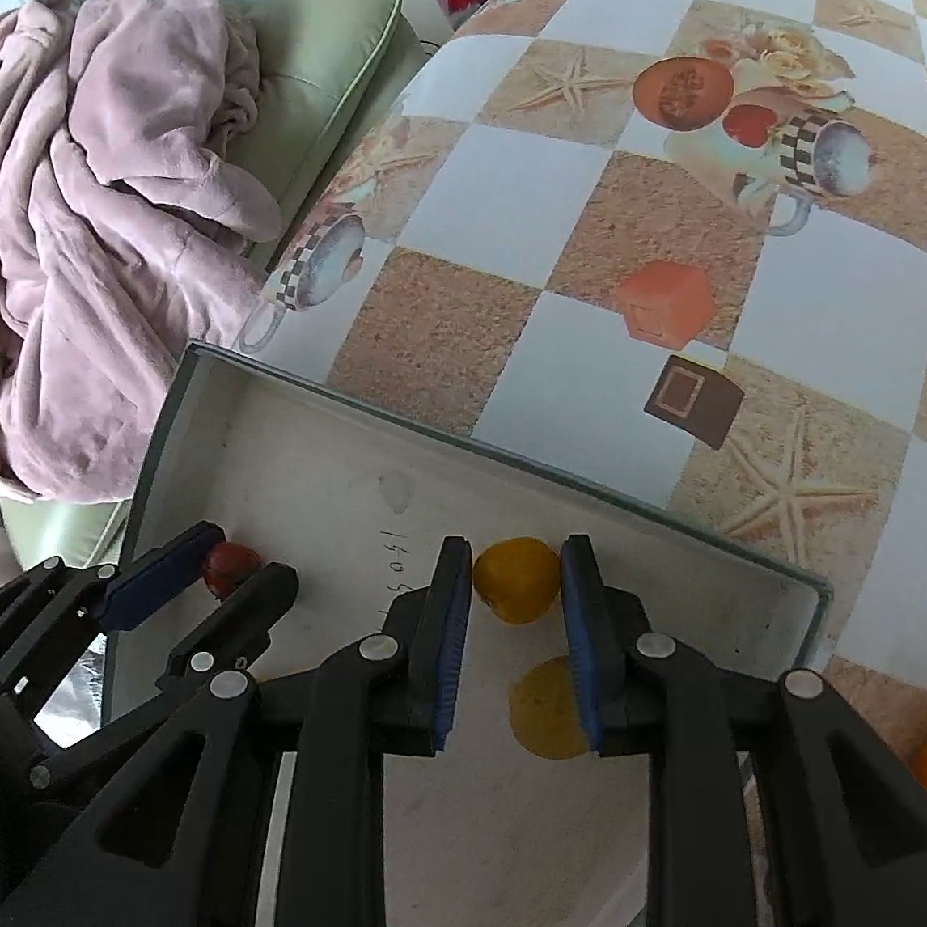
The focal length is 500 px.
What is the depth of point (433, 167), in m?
0.18
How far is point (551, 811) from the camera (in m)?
0.11
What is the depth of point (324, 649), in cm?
14.2
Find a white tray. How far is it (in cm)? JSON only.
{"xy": [495, 833], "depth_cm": 11.3}
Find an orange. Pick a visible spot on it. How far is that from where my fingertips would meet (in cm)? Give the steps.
Where the fingertips would meet: pixel (516, 564), depth ≈ 12.9 cm
Orange: pixel (518, 574), depth ≈ 11.5 cm
Ahead = object depth - fingertip depth = 11.5 - 12.9 = -1.4 cm
Right of the fingertips ≈ 0.0 cm
Down from the fingertips ≈ -0.2 cm
Total distance = √(ahead² + right² + down²) = √((-1.4)² + 0.0² + (-0.2)²) = 1.4 cm
